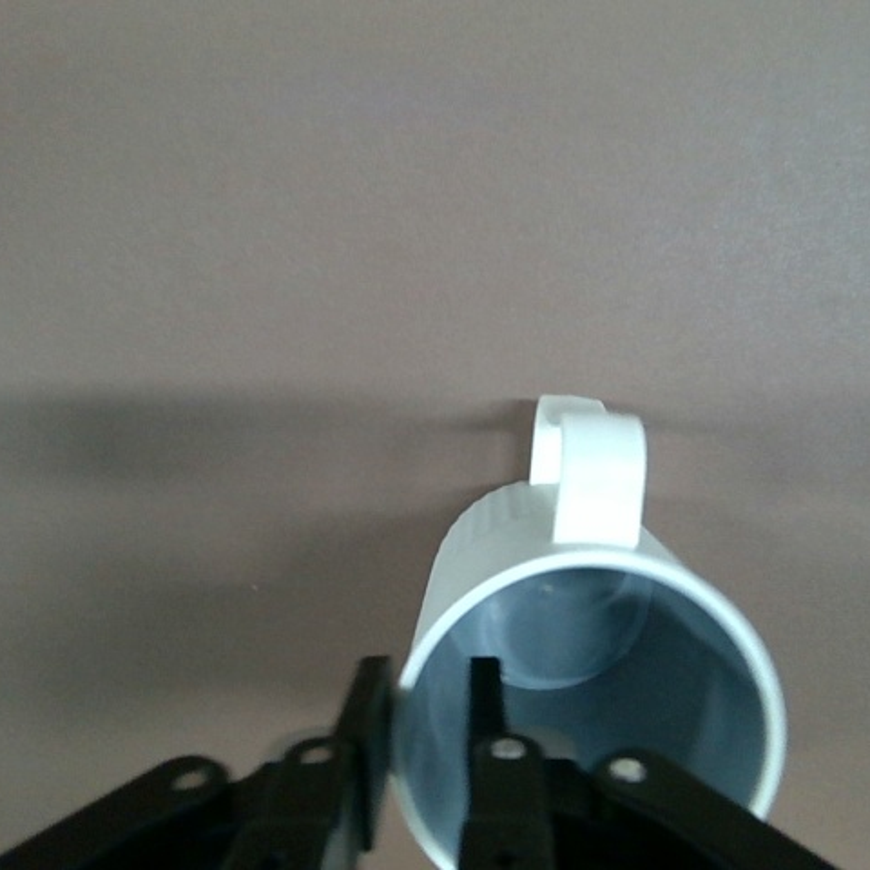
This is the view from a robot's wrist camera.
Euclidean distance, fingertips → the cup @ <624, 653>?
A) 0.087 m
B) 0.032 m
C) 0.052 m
A
